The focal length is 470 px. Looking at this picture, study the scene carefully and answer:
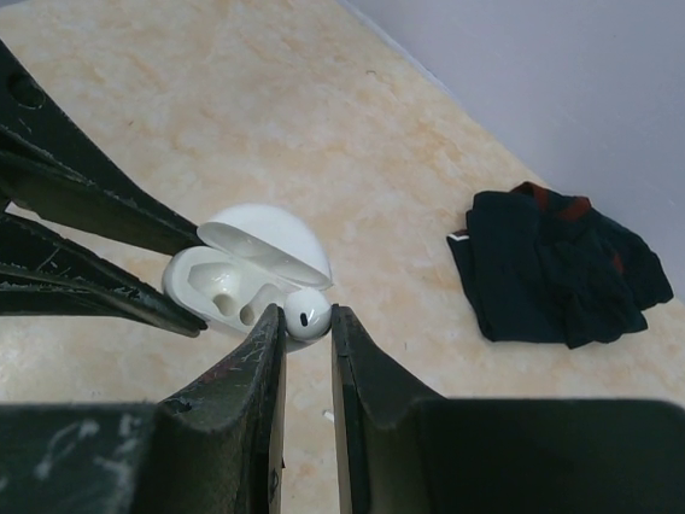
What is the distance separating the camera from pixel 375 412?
0.069 meters

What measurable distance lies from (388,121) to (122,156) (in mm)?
328

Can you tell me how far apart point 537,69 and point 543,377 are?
36.8cm

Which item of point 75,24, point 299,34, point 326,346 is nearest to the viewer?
point 326,346

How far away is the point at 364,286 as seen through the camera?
489mm

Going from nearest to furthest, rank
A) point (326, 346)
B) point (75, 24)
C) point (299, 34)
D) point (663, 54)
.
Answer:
point (326, 346), point (663, 54), point (75, 24), point (299, 34)

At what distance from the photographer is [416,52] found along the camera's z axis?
68.2 centimetres

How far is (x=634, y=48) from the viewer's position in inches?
19.90

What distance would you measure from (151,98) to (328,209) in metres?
0.235

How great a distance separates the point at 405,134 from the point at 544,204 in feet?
0.630

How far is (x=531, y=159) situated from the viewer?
2.156ft

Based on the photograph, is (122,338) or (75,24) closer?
(122,338)

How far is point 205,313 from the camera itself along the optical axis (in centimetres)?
14.5

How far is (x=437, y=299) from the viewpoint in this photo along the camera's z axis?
510 mm

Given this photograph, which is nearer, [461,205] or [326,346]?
[326,346]

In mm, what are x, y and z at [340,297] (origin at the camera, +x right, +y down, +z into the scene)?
(-2, 40, 475)

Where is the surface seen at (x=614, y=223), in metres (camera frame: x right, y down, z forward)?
(0.335, -0.041, 0.588)

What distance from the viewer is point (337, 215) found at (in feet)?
1.707

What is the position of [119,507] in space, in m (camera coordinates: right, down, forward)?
(-0.014, 0.016, 0.029)

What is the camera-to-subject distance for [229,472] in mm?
50

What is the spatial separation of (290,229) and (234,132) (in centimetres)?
42.0

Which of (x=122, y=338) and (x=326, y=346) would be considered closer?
(x=122, y=338)

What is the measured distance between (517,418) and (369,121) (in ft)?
1.973
